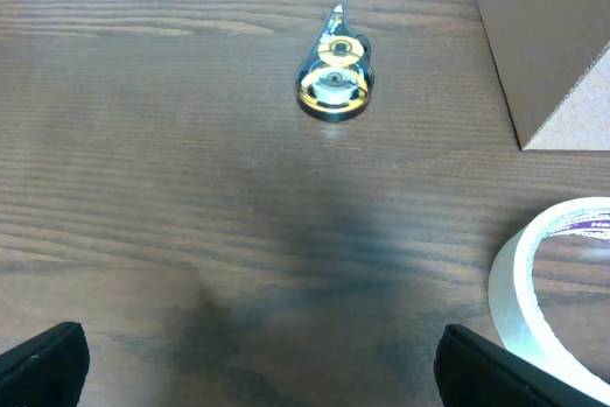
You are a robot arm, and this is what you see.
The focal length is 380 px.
Would a small rightward step of the gripper, as seen by the wrist camera, shrink its side-to-side gap to the white tape roll? -> yes
In the camera's view, shifting the gripper which way, right or left, would widen the sideways gap to the white tape roll? -> left
